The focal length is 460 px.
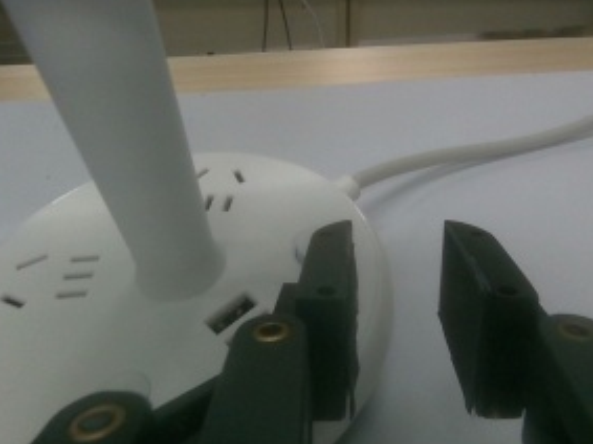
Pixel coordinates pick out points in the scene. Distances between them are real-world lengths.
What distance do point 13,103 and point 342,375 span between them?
0.873 ft

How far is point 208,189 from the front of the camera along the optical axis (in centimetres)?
15.6

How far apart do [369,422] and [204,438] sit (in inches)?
3.28

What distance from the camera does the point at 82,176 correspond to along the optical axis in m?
0.215

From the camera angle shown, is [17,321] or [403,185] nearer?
[17,321]

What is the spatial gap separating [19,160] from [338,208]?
0.542 ft

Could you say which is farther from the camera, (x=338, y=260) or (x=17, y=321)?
(x=17, y=321)

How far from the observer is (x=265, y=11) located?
1241mm

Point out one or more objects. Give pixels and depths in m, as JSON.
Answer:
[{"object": "stem", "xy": [128, 139], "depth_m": 0.093}]

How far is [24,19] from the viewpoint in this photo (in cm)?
8.0

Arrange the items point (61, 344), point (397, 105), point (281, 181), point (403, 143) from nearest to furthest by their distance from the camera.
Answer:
point (61, 344), point (281, 181), point (403, 143), point (397, 105)

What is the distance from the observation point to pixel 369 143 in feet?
0.720

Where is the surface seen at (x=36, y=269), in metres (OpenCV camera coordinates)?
(-0.071, 0.013, 0.134)

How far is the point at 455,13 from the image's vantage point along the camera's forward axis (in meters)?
1.325

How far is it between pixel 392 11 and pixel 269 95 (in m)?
1.209

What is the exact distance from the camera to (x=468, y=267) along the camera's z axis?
0.080m

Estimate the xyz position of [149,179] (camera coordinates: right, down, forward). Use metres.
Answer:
(-0.030, -0.009, 0.100)

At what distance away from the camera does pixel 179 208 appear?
108 mm
